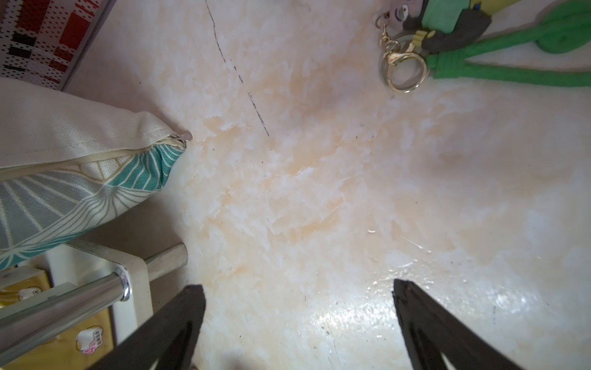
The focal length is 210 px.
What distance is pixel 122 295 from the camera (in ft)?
0.650

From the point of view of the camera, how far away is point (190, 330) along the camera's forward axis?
0.287 feet

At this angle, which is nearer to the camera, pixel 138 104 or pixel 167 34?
pixel 167 34

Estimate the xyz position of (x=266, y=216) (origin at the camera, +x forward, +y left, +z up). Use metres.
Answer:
(0.200, 0.030, -0.031)

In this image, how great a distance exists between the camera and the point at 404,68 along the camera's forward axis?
0.137 m

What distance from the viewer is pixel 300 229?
0.185 meters

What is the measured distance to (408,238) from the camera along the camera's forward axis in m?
0.148

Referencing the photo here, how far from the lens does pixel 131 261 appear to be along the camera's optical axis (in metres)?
0.206

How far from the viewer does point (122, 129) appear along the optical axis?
205 mm

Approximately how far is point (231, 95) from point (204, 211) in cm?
12.2

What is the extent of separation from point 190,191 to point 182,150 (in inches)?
1.74

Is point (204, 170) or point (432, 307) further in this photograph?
point (204, 170)

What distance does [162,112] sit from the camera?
24.8cm

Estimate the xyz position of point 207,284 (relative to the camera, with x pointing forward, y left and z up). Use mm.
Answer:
(248, 108, -114)

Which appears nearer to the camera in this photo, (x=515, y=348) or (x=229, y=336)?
(x=515, y=348)

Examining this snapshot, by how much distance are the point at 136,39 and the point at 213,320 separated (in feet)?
1.100

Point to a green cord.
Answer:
(449, 64)

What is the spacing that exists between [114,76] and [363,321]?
0.407 meters
